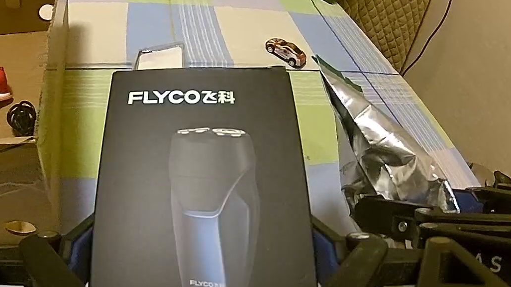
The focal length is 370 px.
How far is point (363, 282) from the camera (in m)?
0.072
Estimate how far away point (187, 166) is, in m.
0.128
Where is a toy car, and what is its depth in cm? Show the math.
Location: (281, 48)
Edges: (268, 40), (305, 63)
Apparent size = √((305 - 268)² + (63 - 40)²) = 44 px
Real size ≈ 6.6 cm
Distance = focal length × real size / apparent size = 370 × 6.6 / 44 = 55.5 cm
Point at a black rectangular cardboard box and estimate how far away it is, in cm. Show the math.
Location: (204, 210)
Edges: (97, 193), (308, 199)
Apparent size = √((308 - 97)² + (199 - 193)²) = 211 px
Real size ≈ 7.2 cm
Distance = focal length × real size / apparent size = 370 × 7.2 / 211 = 12.6 cm
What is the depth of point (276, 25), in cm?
61.6
